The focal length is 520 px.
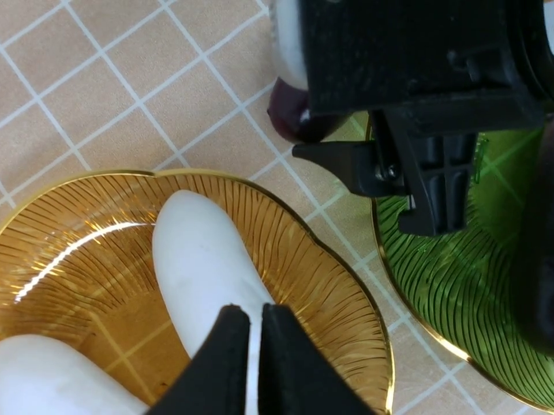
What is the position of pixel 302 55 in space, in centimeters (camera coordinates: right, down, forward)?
(0.7, -4.1, 14.3)

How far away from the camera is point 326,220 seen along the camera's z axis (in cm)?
30.6

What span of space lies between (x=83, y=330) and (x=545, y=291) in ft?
0.81

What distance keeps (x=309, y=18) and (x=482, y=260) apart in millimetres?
219

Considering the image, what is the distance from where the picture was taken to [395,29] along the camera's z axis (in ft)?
0.46

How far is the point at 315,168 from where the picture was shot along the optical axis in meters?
0.31

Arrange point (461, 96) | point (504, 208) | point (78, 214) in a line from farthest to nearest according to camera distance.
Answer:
point (504, 208) → point (78, 214) → point (461, 96)

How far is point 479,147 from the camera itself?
1.037 ft

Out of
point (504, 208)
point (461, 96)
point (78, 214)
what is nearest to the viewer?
point (461, 96)

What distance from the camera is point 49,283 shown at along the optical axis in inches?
11.21

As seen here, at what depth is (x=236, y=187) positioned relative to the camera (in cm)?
26.2

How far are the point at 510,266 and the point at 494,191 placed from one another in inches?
1.73

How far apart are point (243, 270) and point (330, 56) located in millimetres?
136

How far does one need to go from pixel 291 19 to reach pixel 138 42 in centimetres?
19.8

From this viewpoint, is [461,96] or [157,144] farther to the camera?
[157,144]

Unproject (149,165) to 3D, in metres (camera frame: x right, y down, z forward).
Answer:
(-0.075, -0.025, 0.305)

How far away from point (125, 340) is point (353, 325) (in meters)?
0.13

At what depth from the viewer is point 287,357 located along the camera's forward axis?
0.09m

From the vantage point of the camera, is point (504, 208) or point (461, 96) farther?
point (504, 208)

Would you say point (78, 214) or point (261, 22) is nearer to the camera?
point (78, 214)

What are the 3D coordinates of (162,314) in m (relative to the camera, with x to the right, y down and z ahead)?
(-0.065, 0.061, 0.292)

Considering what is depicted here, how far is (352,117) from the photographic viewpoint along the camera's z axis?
0.31 metres

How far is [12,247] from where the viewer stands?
0.27 meters
